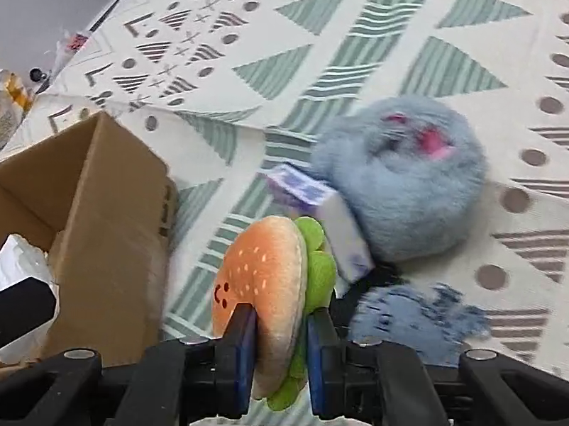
Suppose you skip the burger plush at pixel (277,267) except when it is nearer the camera than the grey-blue furry plush at pixel (404,161). Do you skip the burger plush at pixel (277,267)?

no

Would a right-to-left scan of this photo reach the burger plush at pixel (277,267) before the grey-blue furry plush at pixel (404,161)?

no

If the grey-blue furry plush at pixel (404,161) were nudged slightly to the left in the image, would the gap between it and the burger plush at pixel (277,267) in the photo shrink?

yes

With one ping from a sonar on the camera, would it pick up the echo off the burger plush at pixel (277,267) before the one off the grey-blue furry plush at pixel (404,161)?

yes

